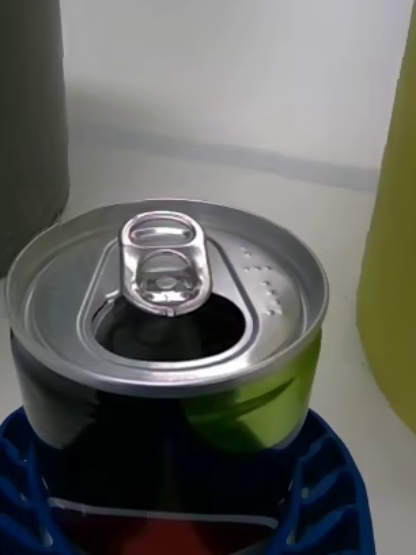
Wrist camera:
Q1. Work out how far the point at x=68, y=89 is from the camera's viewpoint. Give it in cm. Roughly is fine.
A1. 34 centimetres from the camera.

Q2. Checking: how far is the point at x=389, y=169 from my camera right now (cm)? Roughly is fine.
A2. Approximately 16 centimetres.

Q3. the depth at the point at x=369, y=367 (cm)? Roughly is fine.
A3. Looks like 21 centimetres.

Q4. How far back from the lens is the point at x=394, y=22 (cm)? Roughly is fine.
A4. It's roughly 41 centimetres from the lens.

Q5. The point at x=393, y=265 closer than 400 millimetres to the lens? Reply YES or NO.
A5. YES

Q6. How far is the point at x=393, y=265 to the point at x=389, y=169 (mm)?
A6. My estimate is 29 millimetres.

